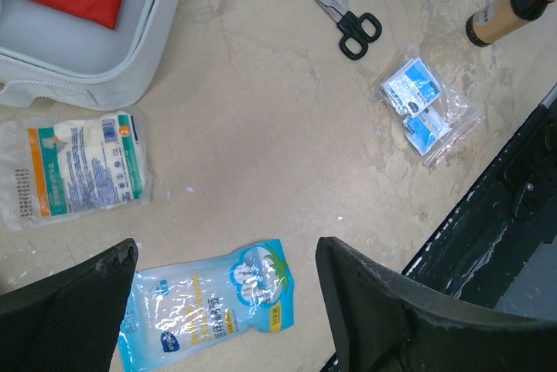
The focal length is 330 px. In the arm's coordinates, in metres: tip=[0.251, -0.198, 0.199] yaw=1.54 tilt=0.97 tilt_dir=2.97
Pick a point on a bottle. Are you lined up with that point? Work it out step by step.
Bottle: at (506, 15)
Where the gripper would land if lowered vertically: (203, 236)
Error right in the image: about 0.338 m
Error up in the image: about 0.253 m
Image right, in the arm's axes = (cos(yaw), sin(yaw)) = (cos(1.54), sin(1.54)) = (0.031, 1.000)
Image up, in the arm's axes = (-sin(yaw), cos(yaw)) = (-1.000, 0.031)
Move = error right * image right + error up * image up = 0.338 * (0.031, 1.000) + 0.253 * (-1.000, 0.031) = (-0.243, 0.346) m
New position = tip + move = (0.251, -0.198) + (-0.243, 0.346) = (0.008, 0.148) m
Length of the move = sqrt((-0.243)^2 + 0.346^2) = 0.423 m
Lined up (within 0.02 m)? 0.423 >= 0.02, so no
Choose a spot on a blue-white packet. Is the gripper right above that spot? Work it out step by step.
Blue-white packet: at (198, 301)
Where the gripper would land if lowered vertically: (203, 236)
Error right in the image: about -0.004 m
Error up in the image: about -0.060 m
Image right, in the arm's axes = (cos(yaw), sin(yaw)) = (cos(1.54), sin(1.54)) = (0.031, 1.000)
Image up, in the arm's axes = (-sin(yaw), cos(yaw)) = (-1.000, 0.031)
Move = error right * image right + error up * image up = -0.004 * (0.031, 1.000) + (-0.060) * (-1.000, 0.031) = (0.060, -0.006) m
New position = tip + move = (0.251, -0.198) + (0.060, -0.006) = (0.311, -0.204) m
Length of the move = sqrt(0.060^2 + (-0.006)^2) = 0.060 m
Lined up (within 0.02 m)? 0.060 >= 0.02, so no
